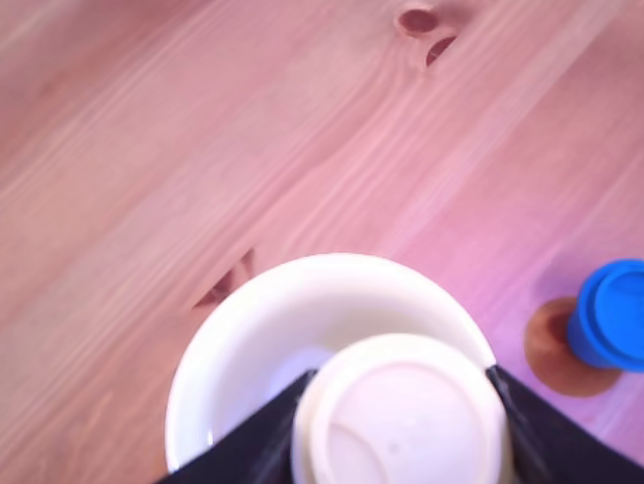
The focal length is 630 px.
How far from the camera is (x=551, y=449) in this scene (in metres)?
0.088

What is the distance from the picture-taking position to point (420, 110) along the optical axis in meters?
0.268

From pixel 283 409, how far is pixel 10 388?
17.1 cm

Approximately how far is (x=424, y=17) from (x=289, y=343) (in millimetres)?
178

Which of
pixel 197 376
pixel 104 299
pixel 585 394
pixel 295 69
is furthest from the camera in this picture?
pixel 295 69

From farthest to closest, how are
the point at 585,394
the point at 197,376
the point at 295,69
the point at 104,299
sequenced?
the point at 295,69, the point at 104,299, the point at 585,394, the point at 197,376

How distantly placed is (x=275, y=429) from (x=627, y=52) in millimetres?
248

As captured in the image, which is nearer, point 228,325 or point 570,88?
point 228,325

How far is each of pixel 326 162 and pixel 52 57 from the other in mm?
128

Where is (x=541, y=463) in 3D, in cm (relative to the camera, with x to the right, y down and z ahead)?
(3.1, 3.1, 8.7)

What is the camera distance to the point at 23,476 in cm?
23.1

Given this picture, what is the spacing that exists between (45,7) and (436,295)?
23.3 cm

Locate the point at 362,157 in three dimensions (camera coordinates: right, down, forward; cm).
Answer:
(1.7, -3.5, 26.3)

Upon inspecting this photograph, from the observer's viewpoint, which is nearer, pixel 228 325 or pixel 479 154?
pixel 228 325

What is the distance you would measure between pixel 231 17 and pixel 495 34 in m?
0.117

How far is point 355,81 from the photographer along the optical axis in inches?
10.80

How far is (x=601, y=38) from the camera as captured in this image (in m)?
0.274

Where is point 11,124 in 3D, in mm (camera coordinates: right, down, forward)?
(-127, -48, 276)

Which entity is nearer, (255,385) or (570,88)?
(255,385)

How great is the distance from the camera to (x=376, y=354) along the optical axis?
0.345ft

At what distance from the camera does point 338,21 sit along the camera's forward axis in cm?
28.4

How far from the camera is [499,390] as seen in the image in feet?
0.364

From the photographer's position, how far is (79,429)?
0.770 ft
